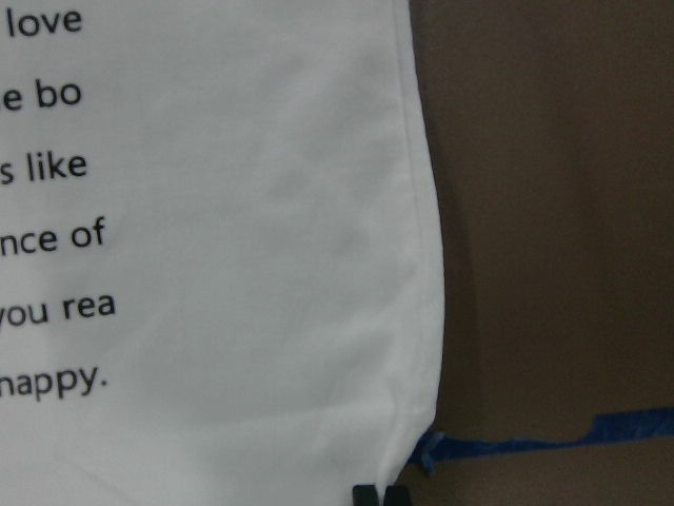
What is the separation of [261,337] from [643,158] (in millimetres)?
139

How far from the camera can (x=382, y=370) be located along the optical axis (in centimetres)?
15.7

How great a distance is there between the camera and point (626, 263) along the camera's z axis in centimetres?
16.2

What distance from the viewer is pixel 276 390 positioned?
158mm

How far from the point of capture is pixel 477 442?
163 mm

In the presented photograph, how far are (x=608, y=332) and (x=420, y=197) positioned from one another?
78 mm

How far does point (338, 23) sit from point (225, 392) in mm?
124

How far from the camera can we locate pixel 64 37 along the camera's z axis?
0.502 feet

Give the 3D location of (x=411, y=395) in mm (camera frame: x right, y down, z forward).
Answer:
(23, 46, 154)

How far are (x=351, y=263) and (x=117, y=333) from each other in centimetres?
7.8

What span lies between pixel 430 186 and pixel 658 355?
9.7 centimetres

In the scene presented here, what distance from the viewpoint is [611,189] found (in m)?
0.162

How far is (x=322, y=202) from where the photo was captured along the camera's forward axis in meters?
0.156

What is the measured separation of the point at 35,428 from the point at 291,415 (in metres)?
0.082

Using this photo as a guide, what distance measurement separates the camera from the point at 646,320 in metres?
0.163

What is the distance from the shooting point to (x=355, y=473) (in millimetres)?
156

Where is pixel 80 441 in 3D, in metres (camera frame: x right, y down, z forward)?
(-0.083, 0.061, 0.156)

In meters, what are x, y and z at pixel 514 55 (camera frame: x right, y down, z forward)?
(0.058, -0.064, 0.159)
